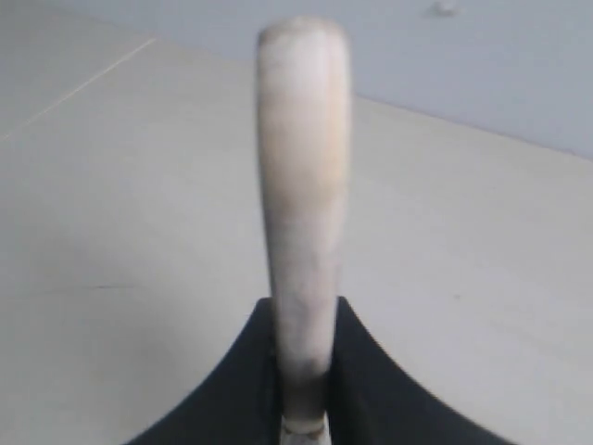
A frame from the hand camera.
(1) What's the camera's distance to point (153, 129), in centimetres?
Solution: 60.6
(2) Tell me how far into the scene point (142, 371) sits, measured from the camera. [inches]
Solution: 14.9
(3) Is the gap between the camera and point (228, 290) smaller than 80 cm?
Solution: Yes.
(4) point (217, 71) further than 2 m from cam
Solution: No.
